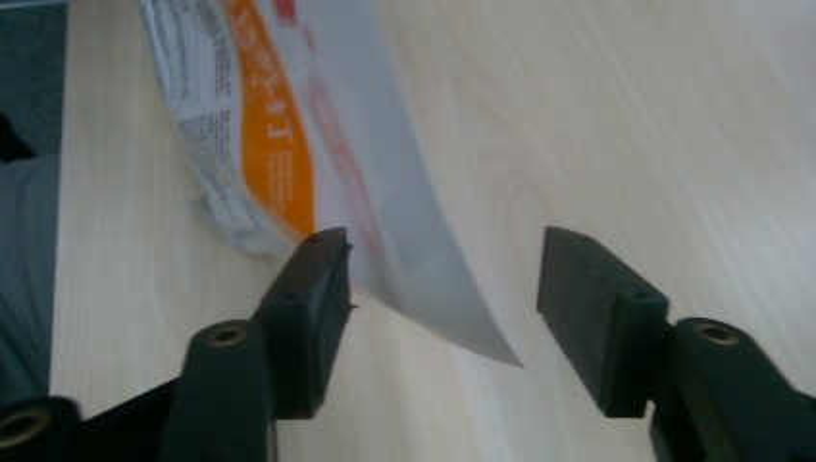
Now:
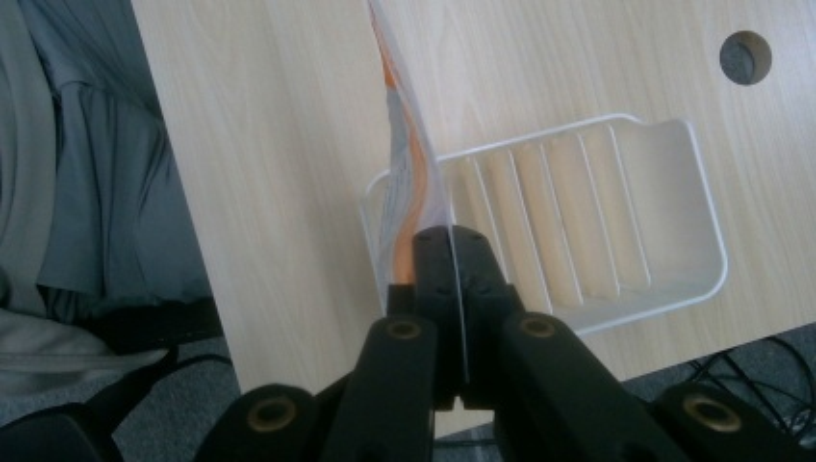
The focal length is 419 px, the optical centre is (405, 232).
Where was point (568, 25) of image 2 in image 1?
[757, 313]
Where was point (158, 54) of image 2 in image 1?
[81, 361]
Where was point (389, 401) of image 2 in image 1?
on the gripper
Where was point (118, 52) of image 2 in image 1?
[42, 317]
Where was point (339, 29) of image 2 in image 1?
[398, 319]
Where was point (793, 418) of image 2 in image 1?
out of view
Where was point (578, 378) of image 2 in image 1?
on the gripper
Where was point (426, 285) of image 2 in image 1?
on the gripper
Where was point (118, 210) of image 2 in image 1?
out of view
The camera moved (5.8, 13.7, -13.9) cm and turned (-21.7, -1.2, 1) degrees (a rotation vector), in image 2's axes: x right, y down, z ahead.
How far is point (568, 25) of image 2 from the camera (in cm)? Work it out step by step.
Same point in image 1: (757, 313)
Lens distortion: small
Corrected for the turn = (757, 313) rotated by (21.7, 1.2, -1) degrees = (773, 146)
Disparity in x = 773 - 568 = 205 px
Pixels from centre = 773 - 405 = 368 px
Depth = (focal length × move right - pixels from centre × move ahead) / disparity = (419 × 5.8 - 368 × (-13.9)) / 205 = (2430.2 - (-5115.2)) / 205 = 7545.4 / 205 = 36.8 cm
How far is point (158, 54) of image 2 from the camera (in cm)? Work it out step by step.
Same point in image 1: (81, 361)
Lens distortion: small
Corrected for the turn = (81, 361) rotated by (21.7, 1.2, -1) degrees = (109, 203)
Disparity in y = 203 - 54 = 149 px
Pixels from centre = 203 - 232 = -29 px
Depth = (focal length × move down - pixels from centre × move ahead) / disparity = (419 × 13.7 - (-29) × (-13.9)) / 149 = (5740.3 - 403.1) / 149 = 5337.2 / 149 = 35.8 cm
